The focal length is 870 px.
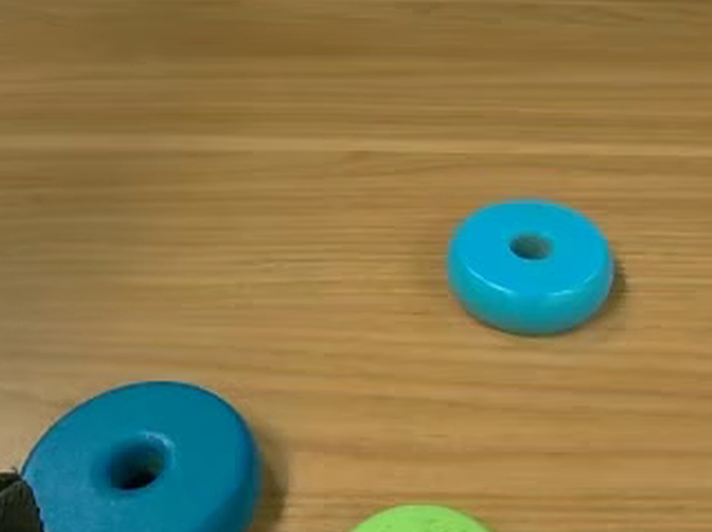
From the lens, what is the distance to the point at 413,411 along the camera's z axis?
0.956 ft

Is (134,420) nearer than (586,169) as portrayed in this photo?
Yes

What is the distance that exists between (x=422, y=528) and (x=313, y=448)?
0.191ft

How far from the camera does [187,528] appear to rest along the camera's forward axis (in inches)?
9.47

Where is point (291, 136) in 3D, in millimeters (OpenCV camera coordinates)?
(-31, -64, 425)

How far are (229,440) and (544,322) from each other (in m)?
0.118

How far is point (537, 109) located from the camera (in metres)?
0.435

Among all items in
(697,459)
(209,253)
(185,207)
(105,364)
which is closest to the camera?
(697,459)

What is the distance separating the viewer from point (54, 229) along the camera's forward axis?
1.235 feet

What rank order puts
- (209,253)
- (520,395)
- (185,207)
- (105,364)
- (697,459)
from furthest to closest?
1. (185,207)
2. (209,253)
3. (105,364)
4. (520,395)
5. (697,459)

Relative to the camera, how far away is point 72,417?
0.272 meters

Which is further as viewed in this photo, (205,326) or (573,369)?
(205,326)

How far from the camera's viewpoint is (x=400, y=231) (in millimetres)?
364

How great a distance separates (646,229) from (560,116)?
9.8cm

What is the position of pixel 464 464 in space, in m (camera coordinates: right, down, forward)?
(0.035, 0.062, 0.274)

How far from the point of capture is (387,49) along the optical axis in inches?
19.35

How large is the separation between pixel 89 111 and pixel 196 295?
159mm

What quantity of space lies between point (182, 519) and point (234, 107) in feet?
0.837

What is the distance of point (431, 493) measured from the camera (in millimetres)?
267

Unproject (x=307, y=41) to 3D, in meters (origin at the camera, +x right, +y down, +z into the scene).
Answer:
(-0.028, -0.132, 0.502)

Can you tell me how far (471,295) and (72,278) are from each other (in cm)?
15.8

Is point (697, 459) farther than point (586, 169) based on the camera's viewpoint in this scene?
No

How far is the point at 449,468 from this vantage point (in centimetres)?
27.3
